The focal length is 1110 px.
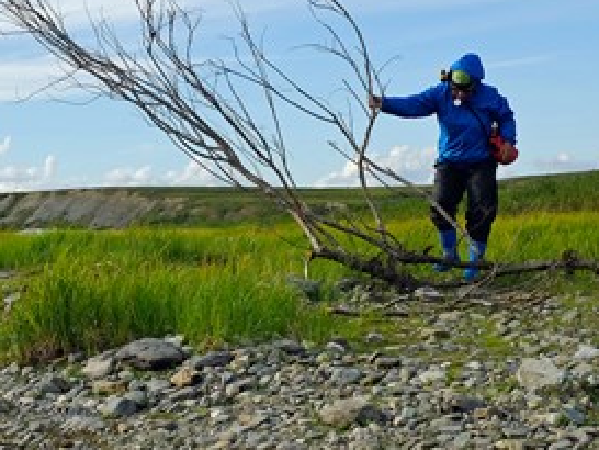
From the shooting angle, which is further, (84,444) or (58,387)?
(58,387)

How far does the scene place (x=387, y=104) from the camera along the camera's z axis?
11912mm

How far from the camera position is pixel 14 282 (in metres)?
14.9

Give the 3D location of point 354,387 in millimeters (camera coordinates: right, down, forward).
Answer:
(386, 1146, 7853)

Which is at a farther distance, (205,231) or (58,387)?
(205,231)

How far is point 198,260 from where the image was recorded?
57.1ft

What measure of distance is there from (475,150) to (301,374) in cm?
497

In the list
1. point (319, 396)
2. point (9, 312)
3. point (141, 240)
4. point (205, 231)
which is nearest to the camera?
point (319, 396)

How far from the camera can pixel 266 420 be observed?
7.22m

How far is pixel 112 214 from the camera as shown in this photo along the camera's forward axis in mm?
72070

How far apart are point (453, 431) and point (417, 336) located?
322 cm

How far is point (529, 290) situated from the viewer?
11684 millimetres

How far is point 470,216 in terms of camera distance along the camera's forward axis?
1246cm

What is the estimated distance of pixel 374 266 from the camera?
1090 centimetres

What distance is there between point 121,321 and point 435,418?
401 centimetres

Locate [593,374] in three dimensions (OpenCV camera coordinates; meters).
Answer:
(1.92, 0.98, 7.37)

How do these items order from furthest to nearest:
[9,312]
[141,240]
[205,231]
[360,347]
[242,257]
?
1. [205,231]
2. [141,240]
3. [242,257]
4. [9,312]
5. [360,347]

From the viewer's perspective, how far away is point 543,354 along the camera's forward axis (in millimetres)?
8544

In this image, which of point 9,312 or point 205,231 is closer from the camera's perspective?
point 9,312

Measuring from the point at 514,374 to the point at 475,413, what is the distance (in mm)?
1050

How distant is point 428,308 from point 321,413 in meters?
4.46

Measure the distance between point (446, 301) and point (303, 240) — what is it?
7897mm

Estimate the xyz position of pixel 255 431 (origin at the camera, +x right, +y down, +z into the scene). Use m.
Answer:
(-0.28, 1.31, 7.04)
